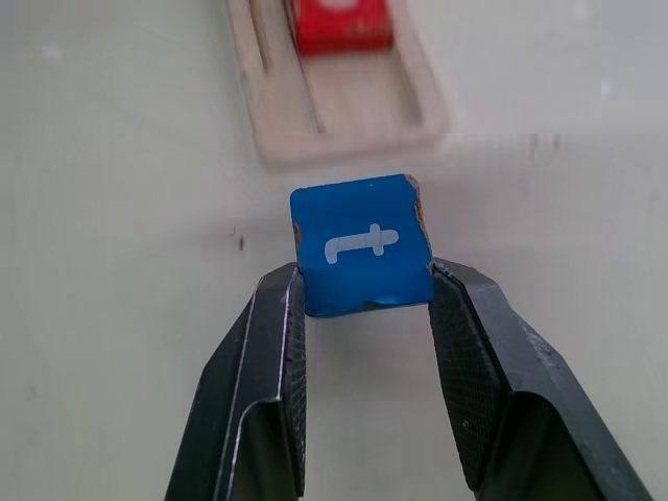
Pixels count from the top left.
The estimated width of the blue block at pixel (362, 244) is 3 centimetres.
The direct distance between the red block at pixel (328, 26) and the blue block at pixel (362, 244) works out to 8 centimetres.
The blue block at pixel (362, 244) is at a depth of 10 centimetres.
